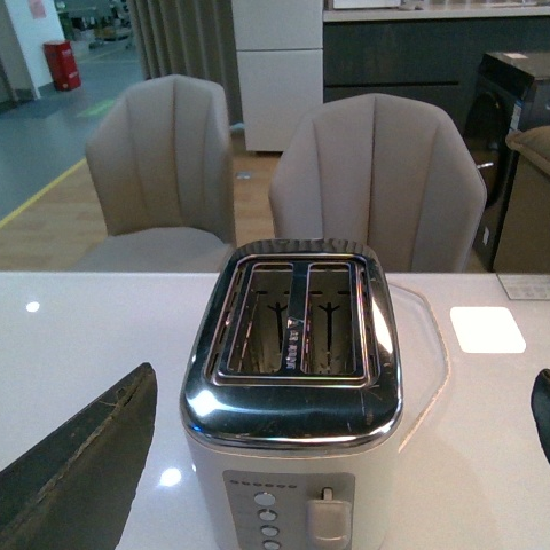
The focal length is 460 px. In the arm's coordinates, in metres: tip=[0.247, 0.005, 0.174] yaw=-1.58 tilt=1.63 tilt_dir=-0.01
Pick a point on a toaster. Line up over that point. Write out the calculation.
Toaster: pixel (293, 345)
Spot straight below the gripper: below the image
Error right in the image ≈ -0.023 m
Error up in the image ≈ 0.204 m
Image right, in the arm's axes = (cos(yaw), sin(yaw)) = (cos(-1.58), sin(-1.58)) = (-0.009, -1.000)
Image up, in the arm's axes = (-sin(yaw), cos(yaw)) = (1.000, -0.009)
Move = error right × image right + error up × image up = -0.023 × (-0.009, -1.000) + 0.204 × (1.000, -0.009) = (0.204, 0.021) m
Goal = tip + move = (0.247, 0.005) + (0.204, 0.021) = (0.451, 0.026) m
Distance to move = √(0.204² + 0.021²) = 0.205 m
Lined up already (within 0.02 m)? 0.205 ≥ 0.02, so no
